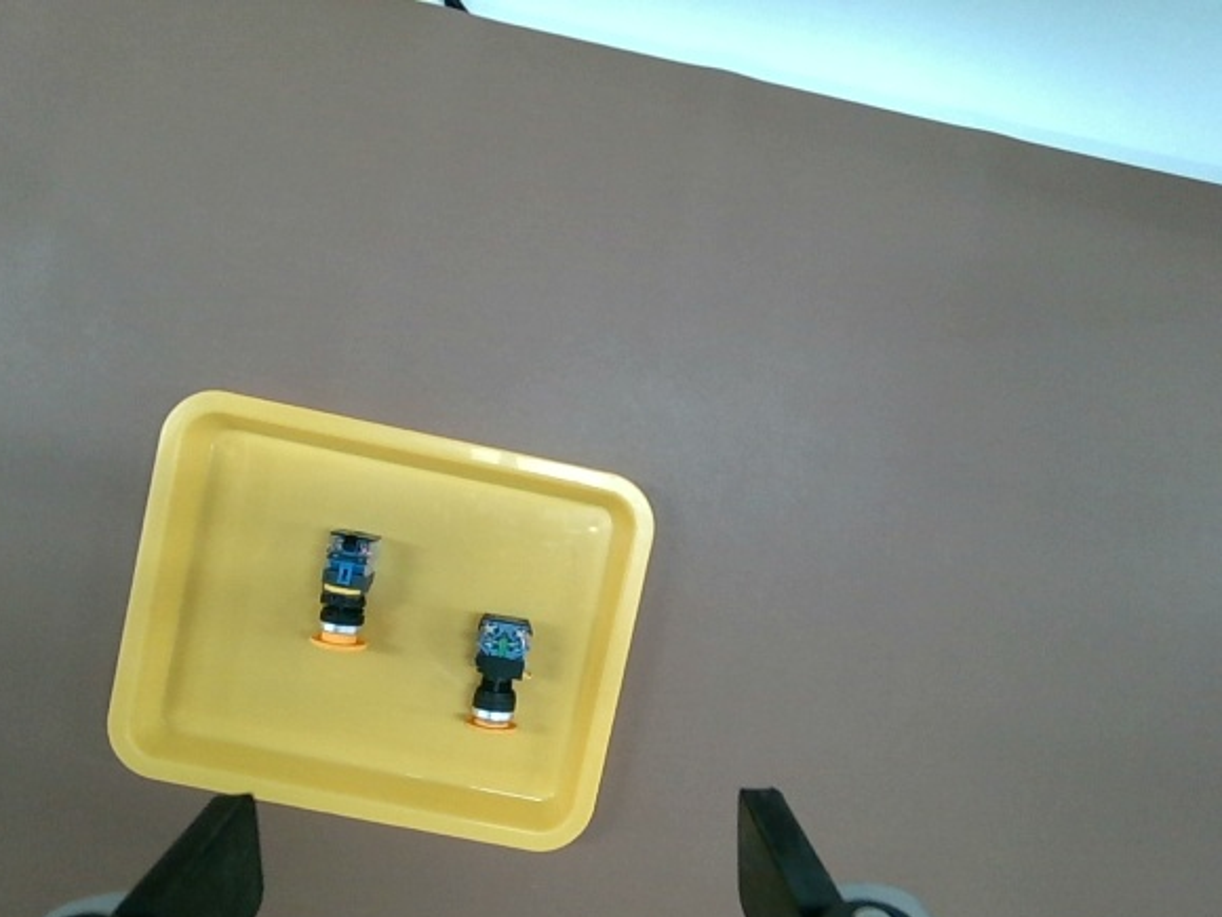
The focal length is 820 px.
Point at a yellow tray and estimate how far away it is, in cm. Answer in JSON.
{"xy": [226, 700], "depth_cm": 57.2}
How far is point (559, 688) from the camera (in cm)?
57.8
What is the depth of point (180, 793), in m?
0.572
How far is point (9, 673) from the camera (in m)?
0.564
